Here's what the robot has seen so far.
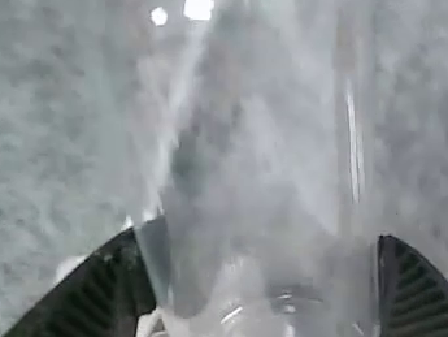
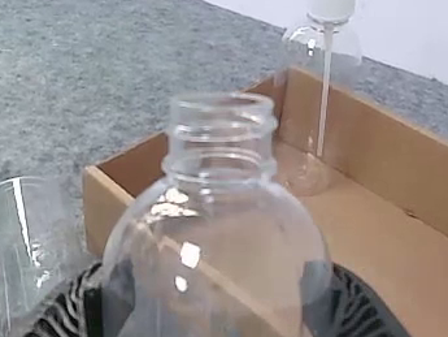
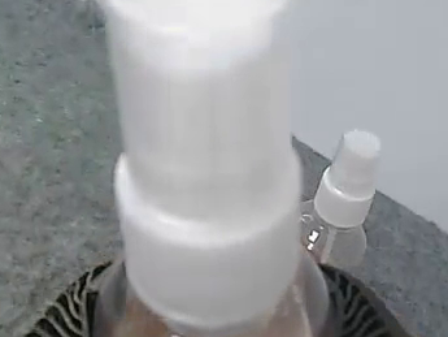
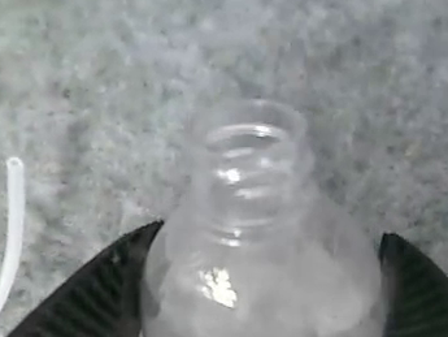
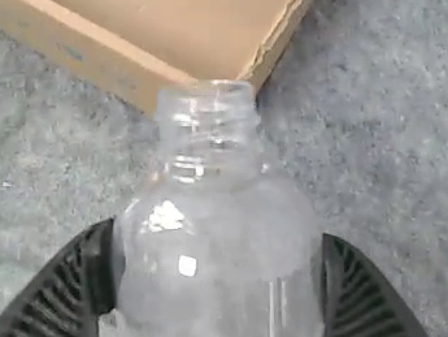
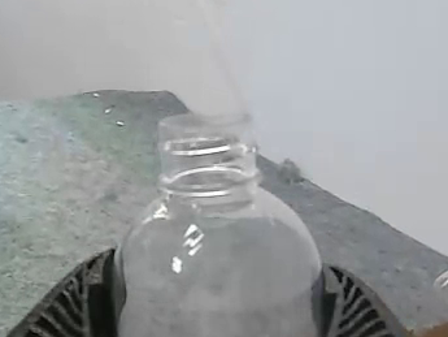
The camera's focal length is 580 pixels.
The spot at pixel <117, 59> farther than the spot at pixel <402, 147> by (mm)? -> Around 351 mm
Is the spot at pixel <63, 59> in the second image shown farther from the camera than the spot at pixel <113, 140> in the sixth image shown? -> No
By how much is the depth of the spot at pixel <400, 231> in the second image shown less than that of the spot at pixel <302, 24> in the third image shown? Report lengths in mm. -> 131 mm
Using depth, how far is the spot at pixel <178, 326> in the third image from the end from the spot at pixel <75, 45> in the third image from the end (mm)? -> Around 60 mm
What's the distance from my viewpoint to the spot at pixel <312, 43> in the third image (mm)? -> Around 507 mm
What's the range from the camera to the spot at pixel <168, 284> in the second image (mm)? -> Around 110 mm
